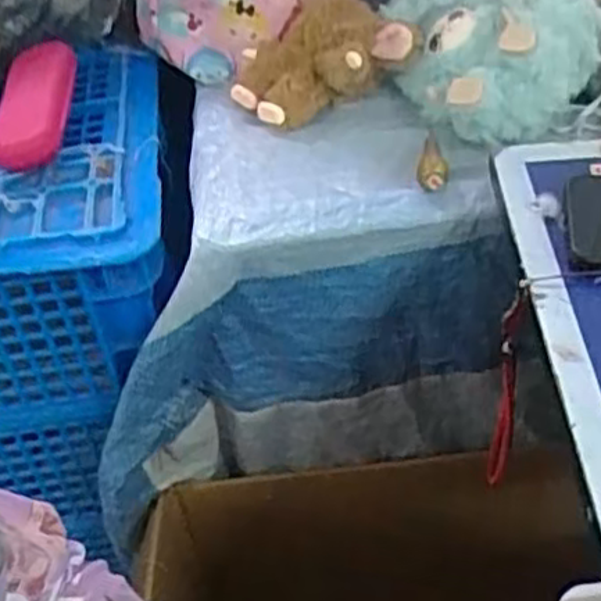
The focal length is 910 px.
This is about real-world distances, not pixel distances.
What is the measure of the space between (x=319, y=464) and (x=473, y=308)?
185mm

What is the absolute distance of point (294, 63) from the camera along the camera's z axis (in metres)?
0.671

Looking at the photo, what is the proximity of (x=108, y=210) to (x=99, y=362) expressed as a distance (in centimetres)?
11.5

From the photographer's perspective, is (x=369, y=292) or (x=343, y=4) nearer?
(x=369, y=292)

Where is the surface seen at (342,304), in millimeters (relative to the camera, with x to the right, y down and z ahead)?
(29, 3, 619)

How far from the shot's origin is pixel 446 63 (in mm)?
647

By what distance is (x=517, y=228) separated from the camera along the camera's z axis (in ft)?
1.729

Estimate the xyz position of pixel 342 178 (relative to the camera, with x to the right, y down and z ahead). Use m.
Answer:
(0.028, -0.082, 0.614)

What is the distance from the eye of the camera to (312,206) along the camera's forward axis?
1.961 ft

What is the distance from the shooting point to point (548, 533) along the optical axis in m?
0.741

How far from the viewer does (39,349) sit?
645 mm

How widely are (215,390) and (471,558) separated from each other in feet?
0.905

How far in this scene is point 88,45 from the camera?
29.37 inches

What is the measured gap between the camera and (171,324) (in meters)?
0.607

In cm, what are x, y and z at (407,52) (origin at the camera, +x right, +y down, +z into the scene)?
(7.8, -18.0, 66.7)

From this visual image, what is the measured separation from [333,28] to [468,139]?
0.413 ft

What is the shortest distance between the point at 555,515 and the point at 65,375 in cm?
40.8

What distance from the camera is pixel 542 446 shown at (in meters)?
0.720

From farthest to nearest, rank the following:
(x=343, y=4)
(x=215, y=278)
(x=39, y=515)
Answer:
(x=343, y=4) → (x=215, y=278) → (x=39, y=515)

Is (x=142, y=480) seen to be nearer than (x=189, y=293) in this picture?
No

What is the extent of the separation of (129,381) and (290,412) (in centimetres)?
12.8

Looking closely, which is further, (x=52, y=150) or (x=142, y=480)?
(x=142, y=480)

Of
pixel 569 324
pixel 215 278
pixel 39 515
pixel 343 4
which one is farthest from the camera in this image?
pixel 343 4
